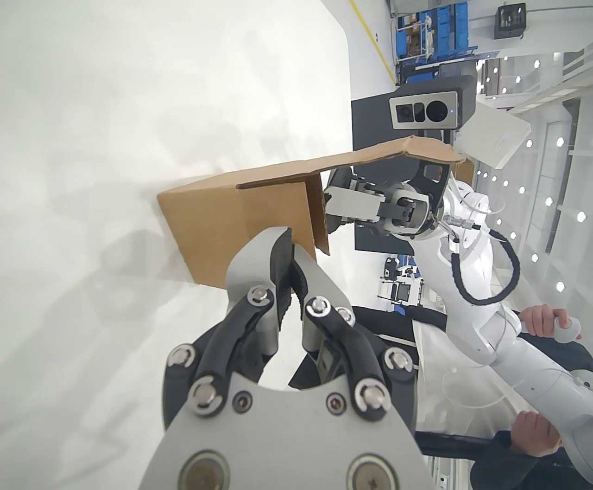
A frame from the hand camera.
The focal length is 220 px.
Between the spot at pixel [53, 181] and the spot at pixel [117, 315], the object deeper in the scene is the spot at pixel [117, 315].
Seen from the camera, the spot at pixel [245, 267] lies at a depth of 99 millimeters.
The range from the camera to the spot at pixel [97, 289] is 134 millimeters.
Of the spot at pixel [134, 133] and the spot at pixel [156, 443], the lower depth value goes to the spot at pixel [134, 133].
